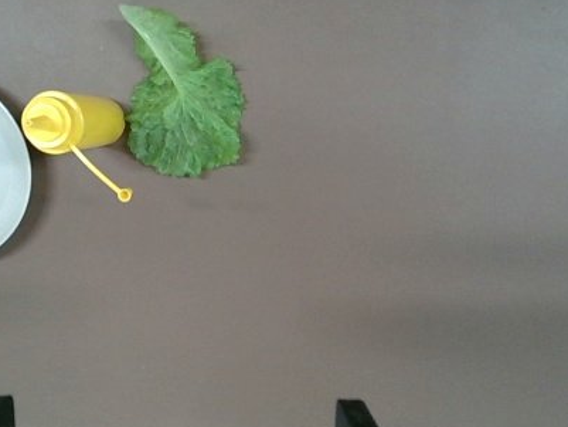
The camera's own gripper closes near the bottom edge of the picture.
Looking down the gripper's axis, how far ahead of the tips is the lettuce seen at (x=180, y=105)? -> 14.7 inches ahead.
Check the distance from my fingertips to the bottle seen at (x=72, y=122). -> Around 11.7 inches, I'd say.
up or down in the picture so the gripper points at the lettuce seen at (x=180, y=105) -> In the picture, up.
